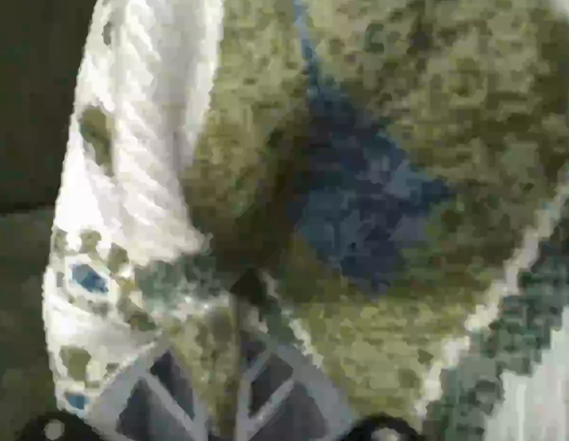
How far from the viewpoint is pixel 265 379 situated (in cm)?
10.3

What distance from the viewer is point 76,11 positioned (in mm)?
481

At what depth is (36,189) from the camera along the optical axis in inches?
19.43

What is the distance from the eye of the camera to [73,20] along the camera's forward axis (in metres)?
0.479

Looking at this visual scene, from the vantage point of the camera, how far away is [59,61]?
1.562 feet

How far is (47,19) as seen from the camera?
47.3 centimetres

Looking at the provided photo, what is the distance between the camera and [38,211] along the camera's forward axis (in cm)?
48.7
